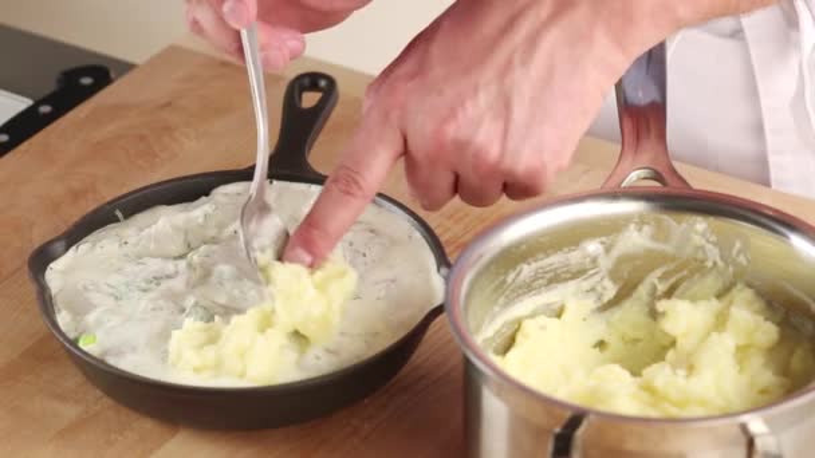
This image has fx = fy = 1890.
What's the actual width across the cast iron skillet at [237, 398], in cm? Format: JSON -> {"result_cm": 17.6}
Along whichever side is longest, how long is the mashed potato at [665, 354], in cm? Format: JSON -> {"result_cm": 14.5}
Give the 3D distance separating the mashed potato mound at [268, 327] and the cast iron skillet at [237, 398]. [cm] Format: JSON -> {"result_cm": 5.9}
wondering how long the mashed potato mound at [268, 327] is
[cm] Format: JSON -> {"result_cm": 9.2}
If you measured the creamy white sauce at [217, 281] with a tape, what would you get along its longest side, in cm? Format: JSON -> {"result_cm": 19.2}
